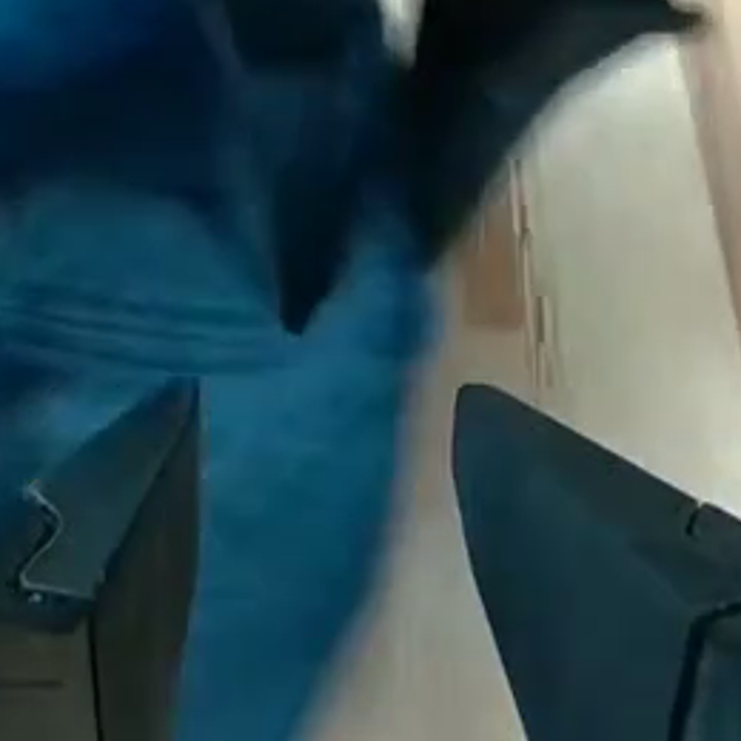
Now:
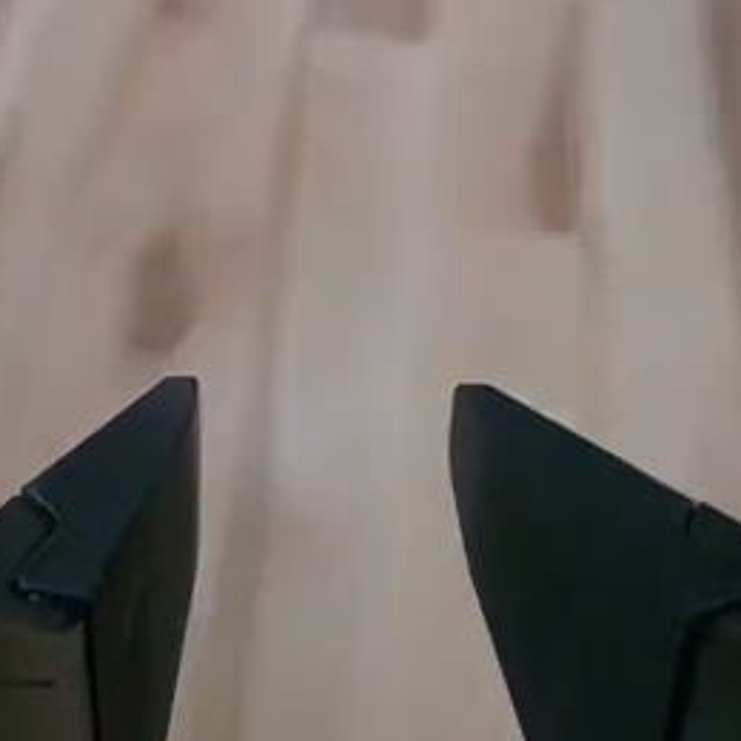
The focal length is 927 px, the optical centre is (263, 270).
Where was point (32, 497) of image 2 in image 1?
on the gripper
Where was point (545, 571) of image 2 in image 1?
on the gripper
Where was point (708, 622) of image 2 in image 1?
on the gripper
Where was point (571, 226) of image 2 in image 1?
[516, 319]
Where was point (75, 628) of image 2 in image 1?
on the gripper
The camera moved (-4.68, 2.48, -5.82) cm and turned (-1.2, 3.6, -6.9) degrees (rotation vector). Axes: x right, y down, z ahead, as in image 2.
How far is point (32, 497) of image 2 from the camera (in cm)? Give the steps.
Same point in image 1: it moves with the camera, so can't triangulate
Depth ≈ 7.5 cm
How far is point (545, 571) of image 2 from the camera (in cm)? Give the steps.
Same point in image 1: it moves with the camera, so can't triangulate
Depth ≈ 8.0 cm
